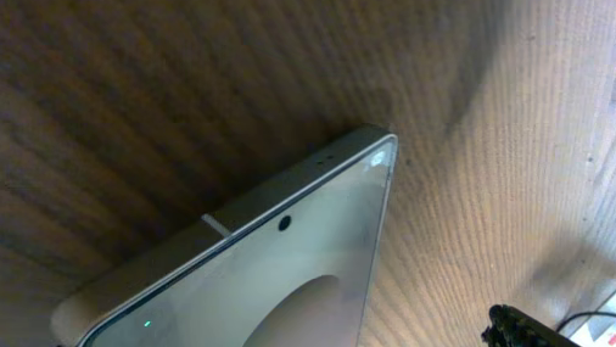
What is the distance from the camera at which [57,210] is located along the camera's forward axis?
0.074m

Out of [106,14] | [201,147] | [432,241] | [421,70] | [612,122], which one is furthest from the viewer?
[612,122]

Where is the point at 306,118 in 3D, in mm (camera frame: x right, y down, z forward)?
(0, -13, 92)

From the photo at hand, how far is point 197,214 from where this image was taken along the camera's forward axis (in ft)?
0.296

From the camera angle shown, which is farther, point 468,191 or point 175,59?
point 468,191

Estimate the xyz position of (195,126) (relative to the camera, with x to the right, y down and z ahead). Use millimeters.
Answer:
(-22, -9, 78)

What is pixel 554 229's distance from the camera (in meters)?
0.245

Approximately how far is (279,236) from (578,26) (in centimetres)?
12.6

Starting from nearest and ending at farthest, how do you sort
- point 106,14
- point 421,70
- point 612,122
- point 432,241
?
1. point 106,14
2. point 421,70
3. point 432,241
4. point 612,122

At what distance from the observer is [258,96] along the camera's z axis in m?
0.082

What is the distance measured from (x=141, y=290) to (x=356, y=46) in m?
0.066

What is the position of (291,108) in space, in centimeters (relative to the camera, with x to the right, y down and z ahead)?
(-0.4, -1.4, 8.8)

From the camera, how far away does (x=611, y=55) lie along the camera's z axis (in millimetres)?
157

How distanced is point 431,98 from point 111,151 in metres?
0.082

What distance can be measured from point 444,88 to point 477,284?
15.3 centimetres

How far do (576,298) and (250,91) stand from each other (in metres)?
0.525

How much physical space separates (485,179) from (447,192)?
0.022 meters

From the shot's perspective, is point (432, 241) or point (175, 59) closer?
point (175, 59)

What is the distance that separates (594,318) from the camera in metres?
0.571

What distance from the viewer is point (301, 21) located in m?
0.079

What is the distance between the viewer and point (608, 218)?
1.029 feet

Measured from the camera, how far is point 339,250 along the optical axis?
0.348 feet

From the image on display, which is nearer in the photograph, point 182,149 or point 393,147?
point 182,149
